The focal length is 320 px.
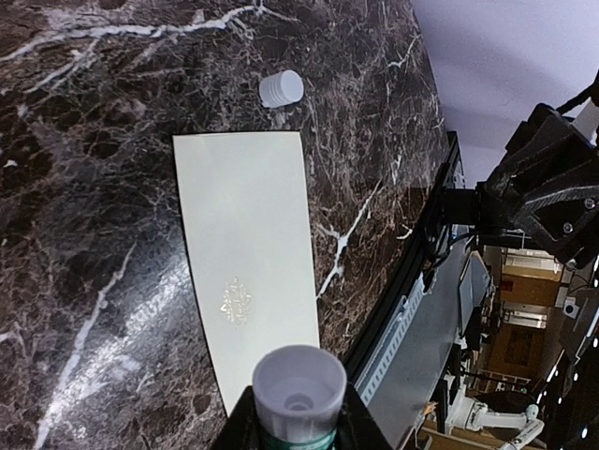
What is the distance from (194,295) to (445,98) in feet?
2.020

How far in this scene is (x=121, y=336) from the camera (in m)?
0.152

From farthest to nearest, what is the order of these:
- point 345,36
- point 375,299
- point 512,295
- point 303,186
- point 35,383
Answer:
1. point 512,295
2. point 375,299
3. point 345,36
4. point 303,186
5. point 35,383

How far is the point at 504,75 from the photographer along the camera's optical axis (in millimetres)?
473

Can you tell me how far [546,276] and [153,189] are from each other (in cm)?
590.1

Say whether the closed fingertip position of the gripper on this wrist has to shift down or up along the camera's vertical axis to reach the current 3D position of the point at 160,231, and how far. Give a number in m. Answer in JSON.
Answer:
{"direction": "up", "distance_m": 0.051}

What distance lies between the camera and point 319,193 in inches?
10.72

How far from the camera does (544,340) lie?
13.023 ft

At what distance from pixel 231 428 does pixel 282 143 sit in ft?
0.653

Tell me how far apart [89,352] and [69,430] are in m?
0.052

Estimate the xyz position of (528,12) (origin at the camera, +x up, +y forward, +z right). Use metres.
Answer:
(0.375, 0.369, 0.417)

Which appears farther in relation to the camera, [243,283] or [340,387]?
[243,283]

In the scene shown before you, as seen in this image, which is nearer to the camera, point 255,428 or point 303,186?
point 255,428

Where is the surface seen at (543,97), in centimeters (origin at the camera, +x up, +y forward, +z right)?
(24.6, 44.9, 48.2)

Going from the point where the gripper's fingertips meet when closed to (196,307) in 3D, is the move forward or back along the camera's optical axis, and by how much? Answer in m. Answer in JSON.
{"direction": "forward", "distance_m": 0.096}

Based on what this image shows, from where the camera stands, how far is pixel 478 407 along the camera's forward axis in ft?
2.678

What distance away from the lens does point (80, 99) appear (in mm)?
127

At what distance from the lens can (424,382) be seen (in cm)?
59.7

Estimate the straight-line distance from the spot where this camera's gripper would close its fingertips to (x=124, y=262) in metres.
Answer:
0.115

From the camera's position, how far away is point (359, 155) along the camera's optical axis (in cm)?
31.8

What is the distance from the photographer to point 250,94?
20.7 centimetres

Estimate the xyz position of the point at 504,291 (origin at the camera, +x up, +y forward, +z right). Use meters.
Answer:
(-1.092, 4.534, 3.582)

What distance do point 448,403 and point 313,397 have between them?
0.965 m

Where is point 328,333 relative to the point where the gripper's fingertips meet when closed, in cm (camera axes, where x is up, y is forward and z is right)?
(-5.0, 20.8, 3.4)

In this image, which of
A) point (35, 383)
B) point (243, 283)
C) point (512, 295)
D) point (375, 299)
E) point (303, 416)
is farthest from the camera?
point (512, 295)

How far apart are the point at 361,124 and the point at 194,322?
24.8 cm

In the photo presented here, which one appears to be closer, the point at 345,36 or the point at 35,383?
the point at 35,383
